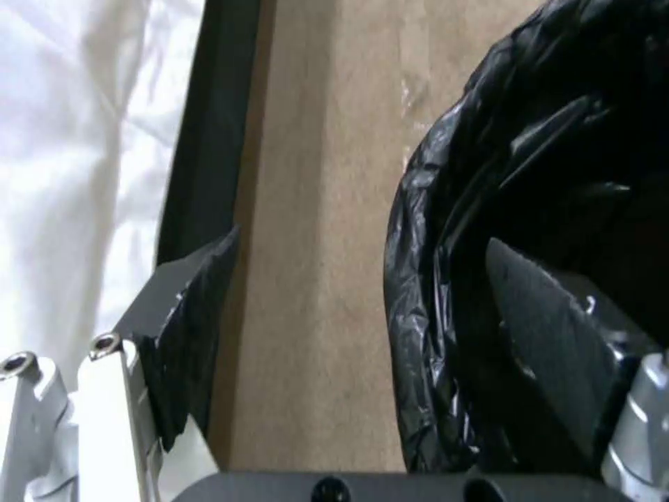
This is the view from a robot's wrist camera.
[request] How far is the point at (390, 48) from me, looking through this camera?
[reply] Around 614 mm.
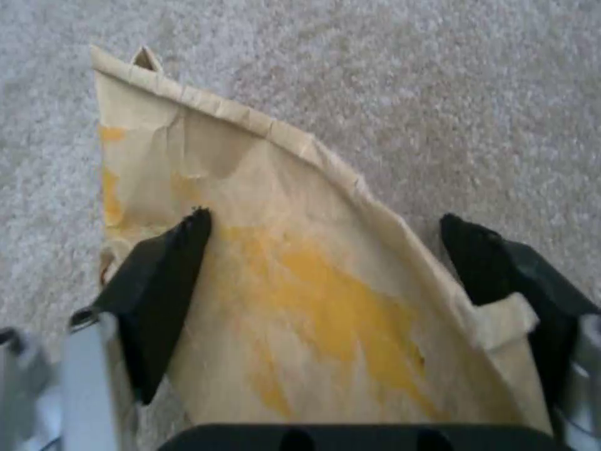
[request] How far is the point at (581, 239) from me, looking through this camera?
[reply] Around 116 mm.
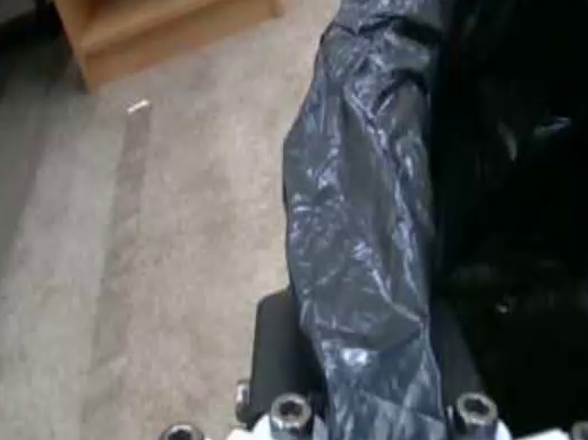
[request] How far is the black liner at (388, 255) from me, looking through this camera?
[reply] Around 104 mm.
